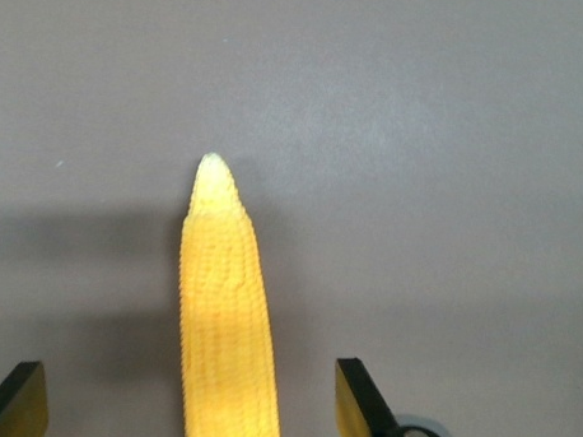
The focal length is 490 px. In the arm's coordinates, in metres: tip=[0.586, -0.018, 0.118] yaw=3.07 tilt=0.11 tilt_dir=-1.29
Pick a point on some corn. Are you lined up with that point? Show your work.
Corn: pixel (228, 368)
Spot straight below the gripper: (207, 305)
Error right in the picture: about 0.009 m
Error up in the picture: about -0.031 m
Picture right, in the arm's axes = (cos(yaw), sin(yaw)) = (cos(3.07), sin(3.07)) = (-0.997, 0.072)
Picture up, in the arm's axes = (-sin(yaw), cos(yaw)) = (-0.072, -0.997)
Move = error right * picture right + error up * picture up = 0.009 * (-0.997, 0.072) + (-0.031) * (-0.072, -0.997) = (-0.007, 0.032) m
New position = tip + move = (0.586, -0.018) + (-0.007, 0.032) = (0.579, 0.014) m
Length of the move = sqrt((-0.007)^2 + 0.032^2) = 0.033 m
Lined up (within 0.02 m)? 0.033 >= 0.02, so no
